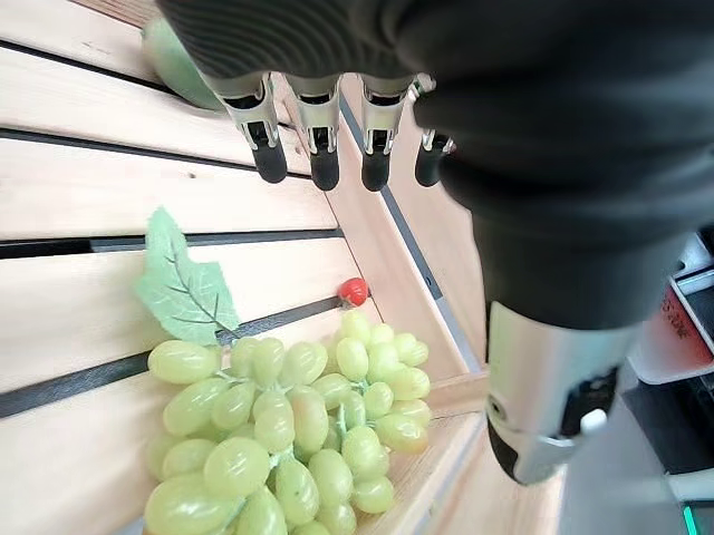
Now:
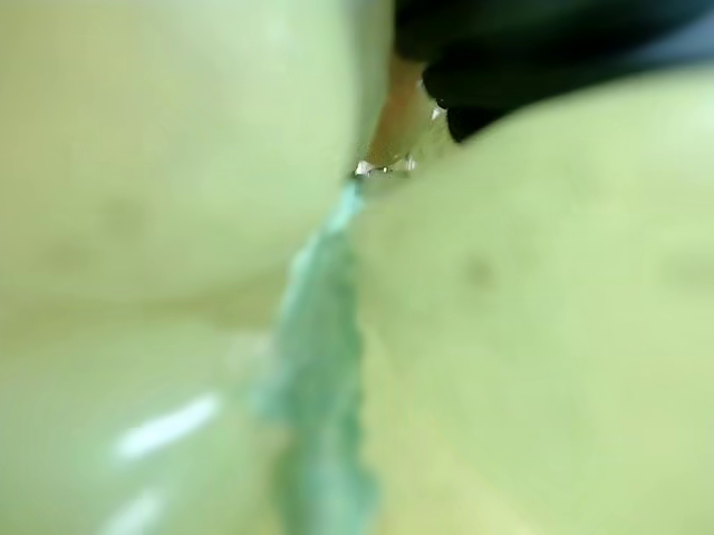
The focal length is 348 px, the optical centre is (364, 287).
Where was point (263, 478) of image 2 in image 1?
out of view
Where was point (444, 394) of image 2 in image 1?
out of view
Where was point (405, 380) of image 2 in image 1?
out of view
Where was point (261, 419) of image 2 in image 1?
out of view
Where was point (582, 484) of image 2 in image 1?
out of view
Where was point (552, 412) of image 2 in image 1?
out of view
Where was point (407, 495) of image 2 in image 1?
out of view
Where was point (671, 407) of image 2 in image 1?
out of view
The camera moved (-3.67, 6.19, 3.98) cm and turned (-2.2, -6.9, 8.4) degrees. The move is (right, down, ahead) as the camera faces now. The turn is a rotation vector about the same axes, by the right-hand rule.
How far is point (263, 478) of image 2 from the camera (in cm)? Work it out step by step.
Same point in image 1: out of view, so can't triangulate
Estimated depth: about 7.4 cm
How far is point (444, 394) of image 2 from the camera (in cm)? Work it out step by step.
Same point in image 1: out of view, so can't triangulate
Estimated depth: about 7.3 cm
